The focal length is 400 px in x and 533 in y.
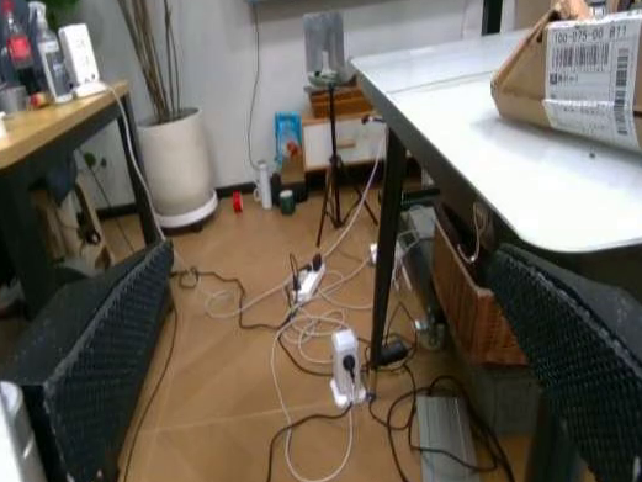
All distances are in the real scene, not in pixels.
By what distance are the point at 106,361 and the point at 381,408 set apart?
1214 mm

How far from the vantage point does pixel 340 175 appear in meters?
2.583

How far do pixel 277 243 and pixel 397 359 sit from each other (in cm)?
95.7

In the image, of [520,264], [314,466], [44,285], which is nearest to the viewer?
[520,264]

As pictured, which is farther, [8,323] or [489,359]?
[8,323]

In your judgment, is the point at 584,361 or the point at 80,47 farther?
the point at 80,47

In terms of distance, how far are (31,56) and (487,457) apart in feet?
5.645

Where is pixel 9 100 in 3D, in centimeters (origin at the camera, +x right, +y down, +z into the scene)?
(-97.5, -33.0, 120.0)

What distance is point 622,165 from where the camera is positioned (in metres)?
0.301

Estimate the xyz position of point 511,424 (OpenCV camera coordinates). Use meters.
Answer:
(0.519, 0.374, 1.103)

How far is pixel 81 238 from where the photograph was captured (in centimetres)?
199.0

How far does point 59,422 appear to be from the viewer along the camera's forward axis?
0.081 metres

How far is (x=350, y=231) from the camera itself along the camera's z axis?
7.013 feet

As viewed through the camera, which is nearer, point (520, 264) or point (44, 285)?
point (520, 264)

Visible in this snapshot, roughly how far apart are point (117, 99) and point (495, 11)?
5.224ft

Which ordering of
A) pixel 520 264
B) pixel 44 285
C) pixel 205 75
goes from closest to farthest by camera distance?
pixel 520 264
pixel 44 285
pixel 205 75

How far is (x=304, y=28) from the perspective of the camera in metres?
1.934

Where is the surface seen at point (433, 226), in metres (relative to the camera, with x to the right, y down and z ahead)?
(0.499, -0.049, 1.803)

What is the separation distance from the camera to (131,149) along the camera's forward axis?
147.7 centimetres

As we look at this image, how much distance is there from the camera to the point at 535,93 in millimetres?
369

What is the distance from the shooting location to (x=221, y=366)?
144.2 centimetres

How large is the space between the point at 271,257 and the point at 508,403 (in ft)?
4.033

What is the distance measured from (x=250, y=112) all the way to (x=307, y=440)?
1820 mm
